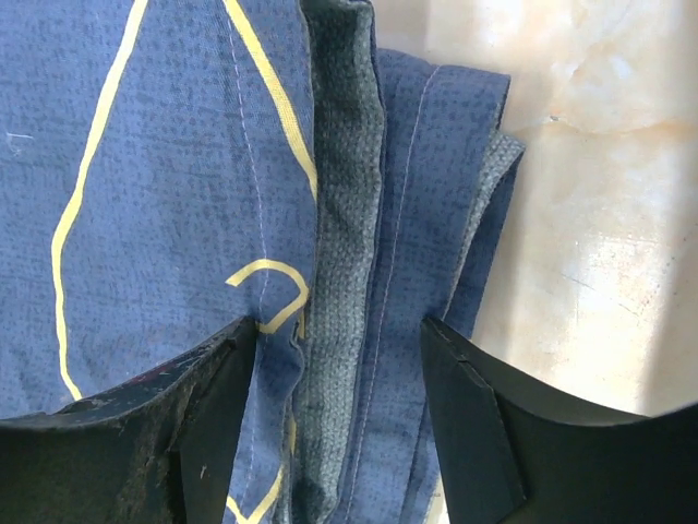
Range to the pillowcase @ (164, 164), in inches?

5.2 inches.

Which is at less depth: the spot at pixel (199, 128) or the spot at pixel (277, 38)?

The spot at pixel (277, 38).

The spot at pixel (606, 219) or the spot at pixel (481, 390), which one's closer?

The spot at pixel (481, 390).

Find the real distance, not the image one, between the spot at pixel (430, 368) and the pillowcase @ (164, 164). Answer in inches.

4.0 inches.

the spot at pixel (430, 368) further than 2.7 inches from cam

Yes.

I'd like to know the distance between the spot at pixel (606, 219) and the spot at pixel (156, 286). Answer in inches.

6.0 inches.

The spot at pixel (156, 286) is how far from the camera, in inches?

5.8 inches.

